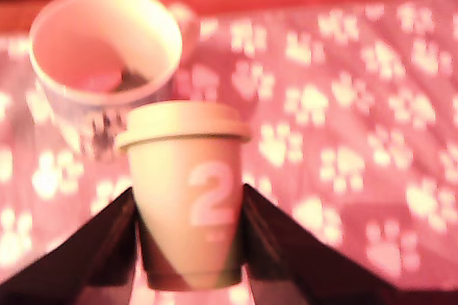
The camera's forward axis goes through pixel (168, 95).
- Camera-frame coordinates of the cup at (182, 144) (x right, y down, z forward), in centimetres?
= (0.3, 1.1, 10.7)
